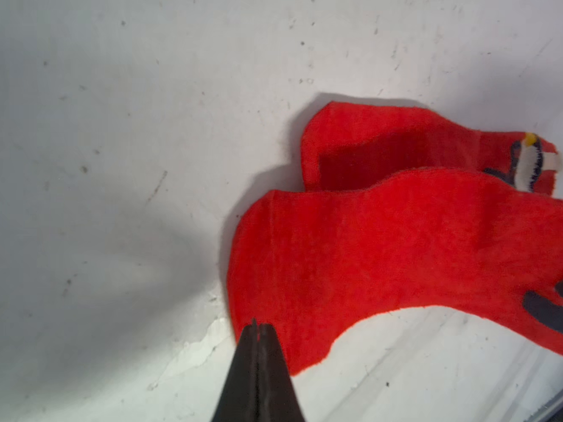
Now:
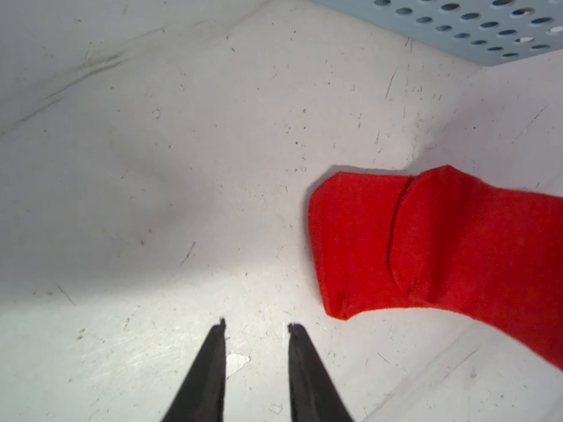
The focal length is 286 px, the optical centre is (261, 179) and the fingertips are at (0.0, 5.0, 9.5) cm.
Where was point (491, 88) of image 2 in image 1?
[510, 6]
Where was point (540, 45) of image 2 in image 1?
out of view
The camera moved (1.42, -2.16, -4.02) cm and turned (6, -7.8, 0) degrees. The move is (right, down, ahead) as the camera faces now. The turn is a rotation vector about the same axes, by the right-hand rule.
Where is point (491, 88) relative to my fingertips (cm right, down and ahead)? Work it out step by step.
In image 1: (510, 6)
Lens distortion: small
Corrected for the turn = (510, 6) rotated by (-6, 7.8, 0) degrees = (569, 24)
Parallax in x = 569 - 491 = 78 px
Pixels from centre = 569 - 261 = 308 px
Depth = (focal length × move right - pixels from centre × move ahead) / parallax = (286 × 1.42 - 308 × (-4.02)) / 78 = (406.12 - (-1238.16)) / 78 = 1644.28 / 78 = 21.1 cm
Right of the camera ≈ 16.9 cm
Down from the camera ≈ -6.4 cm
Offset = (right, down, depth) - fingertips = (16.9, -6.4, 21.1) - (0.0, 5.0, 9.5) = (16.9, -11.4, 11.6) cm
Between the fingers? no
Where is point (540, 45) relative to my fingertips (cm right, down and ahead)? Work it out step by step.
In image 1: out of view, so can't triangulate
Depth by eye ≈ 16.9 cm
Right of the camera ≈ 16.5 cm
Down from the camera ≈ -7.5 cm
Offset = (right, down, depth) - fingertips = (16.5, -7.5, 16.9) - (0.0, 5.0, 9.5) = (16.5, -12.5, 7.4) cm
Between the fingers? no
